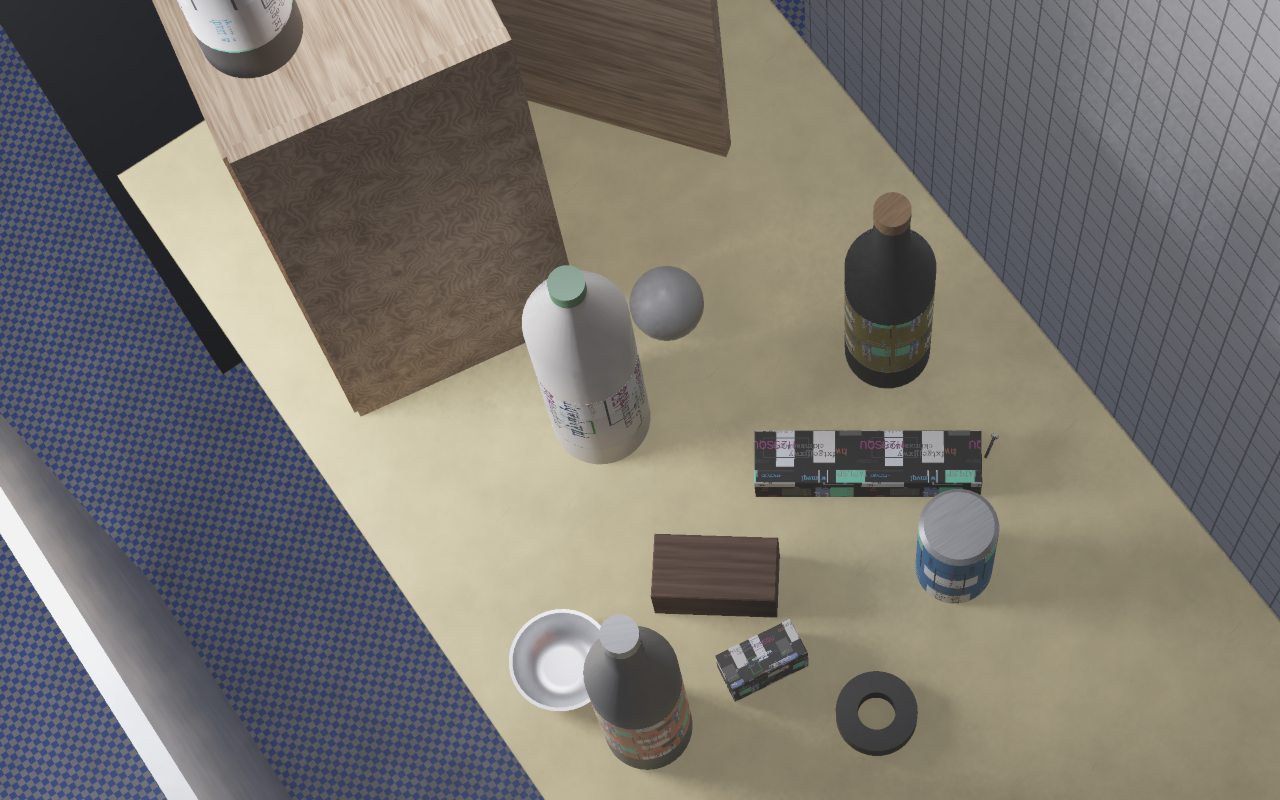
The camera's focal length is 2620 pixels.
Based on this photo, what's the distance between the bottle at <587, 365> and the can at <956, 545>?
0.34 meters
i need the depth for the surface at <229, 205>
2.44 meters
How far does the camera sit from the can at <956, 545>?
2.14 meters
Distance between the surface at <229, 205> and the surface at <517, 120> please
0.54 meters
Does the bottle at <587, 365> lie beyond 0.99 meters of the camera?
yes
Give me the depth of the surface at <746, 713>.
2.23 meters
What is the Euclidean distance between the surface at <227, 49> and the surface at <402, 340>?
0.46 meters
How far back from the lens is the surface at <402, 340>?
2.25 meters
